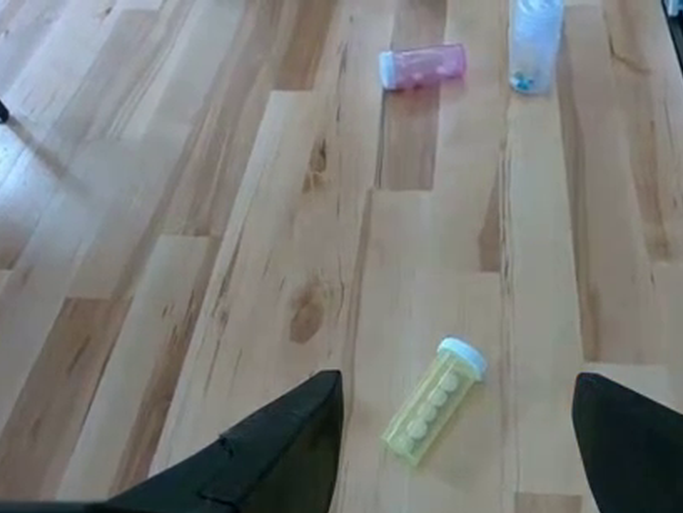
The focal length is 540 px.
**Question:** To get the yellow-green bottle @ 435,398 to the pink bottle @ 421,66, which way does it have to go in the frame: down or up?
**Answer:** up

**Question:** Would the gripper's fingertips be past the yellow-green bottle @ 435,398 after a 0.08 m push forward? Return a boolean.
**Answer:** false

